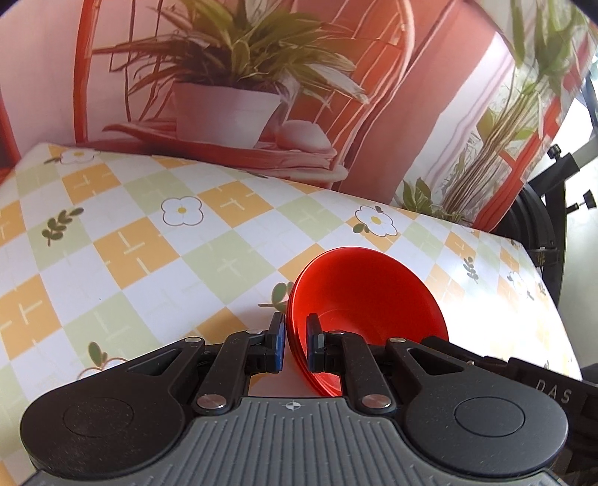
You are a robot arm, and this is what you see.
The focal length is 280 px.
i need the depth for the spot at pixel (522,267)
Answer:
0.416 metres
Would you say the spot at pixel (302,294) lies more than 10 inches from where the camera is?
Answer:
no
